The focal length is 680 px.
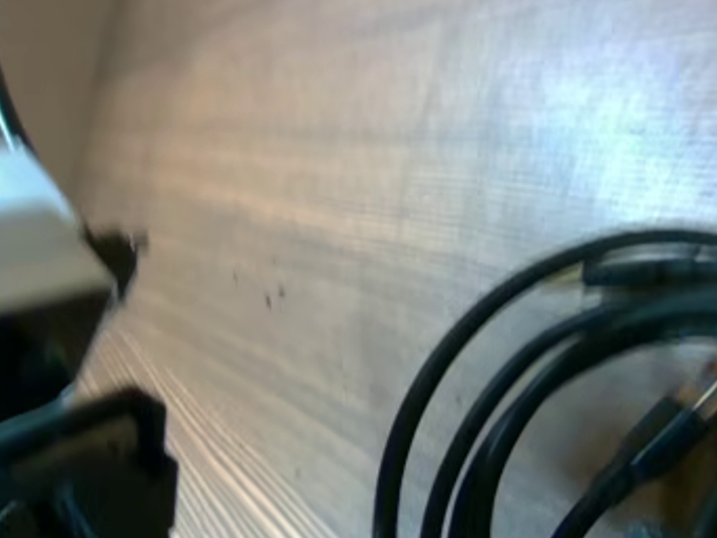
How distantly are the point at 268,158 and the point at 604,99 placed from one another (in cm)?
22.4

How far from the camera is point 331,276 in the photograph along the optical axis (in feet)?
1.08

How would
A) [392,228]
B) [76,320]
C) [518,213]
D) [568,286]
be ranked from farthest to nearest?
[392,228] → [518,213] → [568,286] → [76,320]

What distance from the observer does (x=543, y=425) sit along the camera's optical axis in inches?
8.50

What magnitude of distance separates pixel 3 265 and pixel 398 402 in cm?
18.3

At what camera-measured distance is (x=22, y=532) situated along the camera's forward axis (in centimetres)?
9.0

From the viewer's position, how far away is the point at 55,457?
0.16 meters

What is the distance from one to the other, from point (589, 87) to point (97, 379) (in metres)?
0.51

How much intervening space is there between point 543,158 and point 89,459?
0.17 metres

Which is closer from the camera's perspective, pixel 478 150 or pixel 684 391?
pixel 684 391

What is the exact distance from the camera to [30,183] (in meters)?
0.14

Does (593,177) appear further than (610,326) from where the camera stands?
Yes

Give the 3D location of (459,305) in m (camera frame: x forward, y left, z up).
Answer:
(0.256, -0.037, -0.014)

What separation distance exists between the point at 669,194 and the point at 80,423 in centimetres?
17.4

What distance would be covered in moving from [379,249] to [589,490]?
146 mm

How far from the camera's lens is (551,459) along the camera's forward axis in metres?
0.21

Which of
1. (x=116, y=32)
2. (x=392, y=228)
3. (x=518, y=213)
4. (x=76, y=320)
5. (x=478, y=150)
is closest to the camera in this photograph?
(x=76, y=320)

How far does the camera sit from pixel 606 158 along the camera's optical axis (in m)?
0.22

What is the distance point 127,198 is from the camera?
0.62 m

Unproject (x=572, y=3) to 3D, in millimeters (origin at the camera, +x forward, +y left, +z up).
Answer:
(240, -73, 91)

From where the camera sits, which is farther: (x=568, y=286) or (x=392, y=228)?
(x=392, y=228)

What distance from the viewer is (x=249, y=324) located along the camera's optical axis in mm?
386

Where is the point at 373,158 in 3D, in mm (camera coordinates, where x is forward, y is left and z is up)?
(317, -7, 50)
